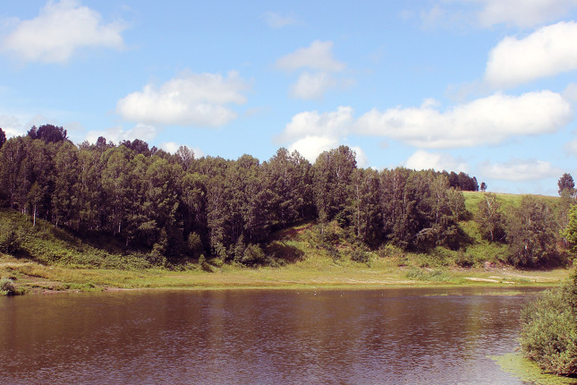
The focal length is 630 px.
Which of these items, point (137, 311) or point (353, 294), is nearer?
point (137, 311)

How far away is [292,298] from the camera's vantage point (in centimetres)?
7124

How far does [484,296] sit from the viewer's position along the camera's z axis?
75.0m

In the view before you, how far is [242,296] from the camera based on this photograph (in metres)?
72.1

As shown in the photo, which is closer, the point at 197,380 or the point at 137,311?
the point at 197,380

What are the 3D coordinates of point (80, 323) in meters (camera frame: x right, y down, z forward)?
(-15.74, 9.91, 45.64)

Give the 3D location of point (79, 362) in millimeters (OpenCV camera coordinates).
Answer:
(-11172, 9055, 32171)

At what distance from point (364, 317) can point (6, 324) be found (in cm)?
2856

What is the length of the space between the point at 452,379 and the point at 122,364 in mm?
16605

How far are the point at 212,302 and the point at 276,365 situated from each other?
32.6 metres

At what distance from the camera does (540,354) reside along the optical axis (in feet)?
111

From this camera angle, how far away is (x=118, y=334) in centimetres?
4113

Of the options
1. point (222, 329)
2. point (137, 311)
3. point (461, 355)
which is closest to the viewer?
point (461, 355)

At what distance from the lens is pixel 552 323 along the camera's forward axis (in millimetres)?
33042

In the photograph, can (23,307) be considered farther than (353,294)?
No

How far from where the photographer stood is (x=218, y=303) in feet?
207

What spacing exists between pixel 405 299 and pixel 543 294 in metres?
33.2

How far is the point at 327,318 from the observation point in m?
52.6

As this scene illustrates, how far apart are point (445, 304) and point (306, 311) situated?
50.8 feet

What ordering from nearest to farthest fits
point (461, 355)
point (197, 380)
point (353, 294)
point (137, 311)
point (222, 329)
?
point (197, 380) < point (461, 355) < point (222, 329) < point (137, 311) < point (353, 294)

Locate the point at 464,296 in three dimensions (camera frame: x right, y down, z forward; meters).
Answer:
(20.39, 12.30, 74.77)

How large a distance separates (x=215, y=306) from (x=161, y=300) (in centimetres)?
818

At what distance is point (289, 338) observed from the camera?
41.7 m
